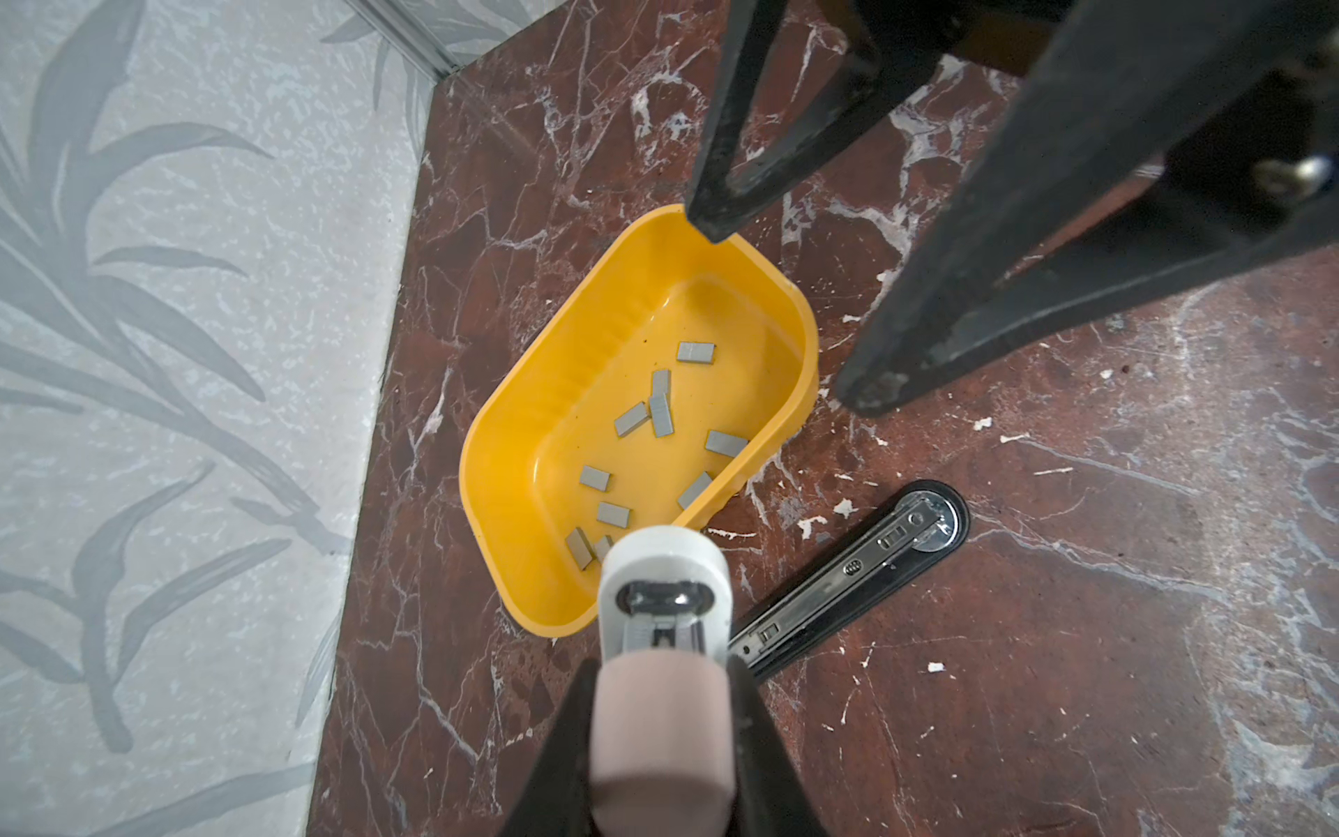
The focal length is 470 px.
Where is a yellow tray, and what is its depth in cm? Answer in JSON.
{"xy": [671, 289], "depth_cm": 35.1}
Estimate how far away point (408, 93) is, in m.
0.64
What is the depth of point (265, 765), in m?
0.44
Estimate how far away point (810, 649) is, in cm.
25.7
